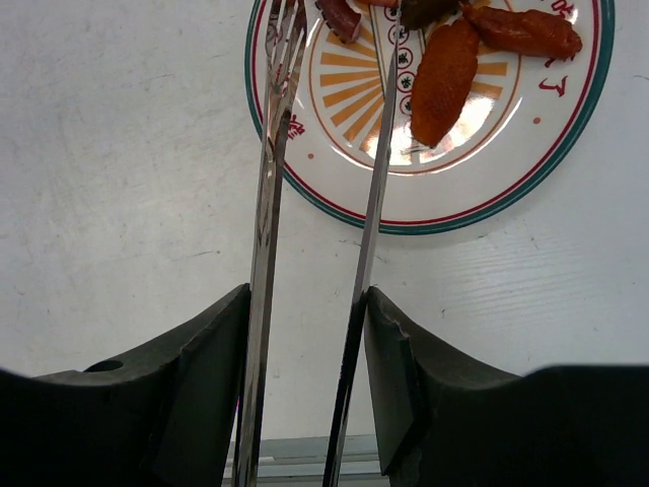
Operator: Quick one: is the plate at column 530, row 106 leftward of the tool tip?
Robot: No.
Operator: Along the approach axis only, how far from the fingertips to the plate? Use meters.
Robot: 0.12
